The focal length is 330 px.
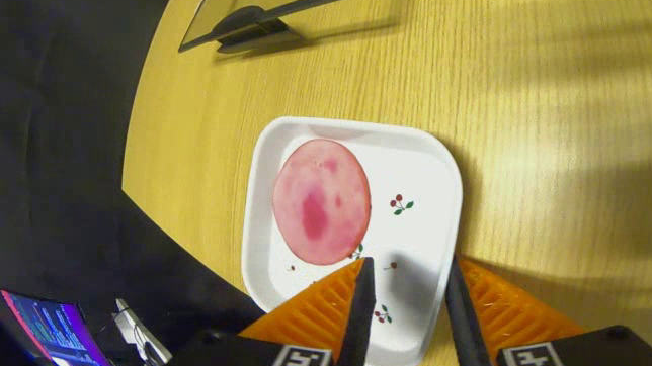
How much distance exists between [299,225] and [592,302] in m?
0.173

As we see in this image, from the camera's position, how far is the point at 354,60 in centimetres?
20.0

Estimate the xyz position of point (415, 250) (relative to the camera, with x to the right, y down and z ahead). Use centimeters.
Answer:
(4.3, 4.0, 16.0)

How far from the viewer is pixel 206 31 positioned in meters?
0.263

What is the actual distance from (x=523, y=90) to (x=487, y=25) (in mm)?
47

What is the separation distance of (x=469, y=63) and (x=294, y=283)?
0.192 m

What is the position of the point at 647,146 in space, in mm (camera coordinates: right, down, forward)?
(129, -12, 87)

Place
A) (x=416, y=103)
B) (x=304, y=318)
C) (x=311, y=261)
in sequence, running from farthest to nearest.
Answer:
1. (x=311, y=261)
2. (x=416, y=103)
3. (x=304, y=318)

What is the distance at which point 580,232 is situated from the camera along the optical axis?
0.110 m

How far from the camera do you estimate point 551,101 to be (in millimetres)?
118

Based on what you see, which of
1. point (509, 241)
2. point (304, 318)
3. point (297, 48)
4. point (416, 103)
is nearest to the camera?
point (304, 318)

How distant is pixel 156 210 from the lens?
471 mm

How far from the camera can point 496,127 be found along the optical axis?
5.43 inches

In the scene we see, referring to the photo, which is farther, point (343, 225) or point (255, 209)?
point (255, 209)

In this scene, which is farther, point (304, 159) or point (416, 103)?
point (304, 159)

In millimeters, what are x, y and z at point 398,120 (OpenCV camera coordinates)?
(39, -39, 177)

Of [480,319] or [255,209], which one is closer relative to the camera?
[480,319]

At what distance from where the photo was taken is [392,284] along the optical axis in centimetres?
16.9

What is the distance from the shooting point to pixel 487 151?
5.57 inches

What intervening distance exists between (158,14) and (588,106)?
107.9 cm

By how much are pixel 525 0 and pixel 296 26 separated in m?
0.181

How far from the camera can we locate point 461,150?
151 mm

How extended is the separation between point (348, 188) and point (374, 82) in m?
0.074
